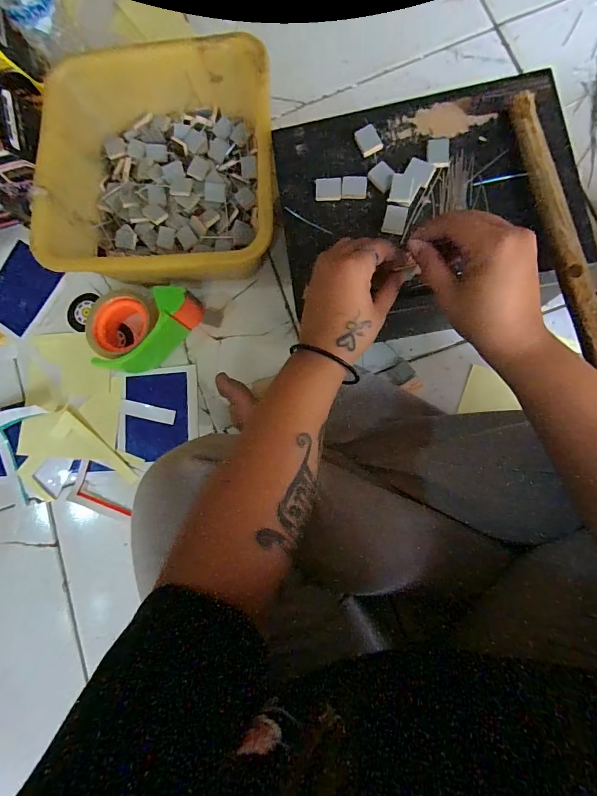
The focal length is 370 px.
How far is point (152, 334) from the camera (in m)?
0.455
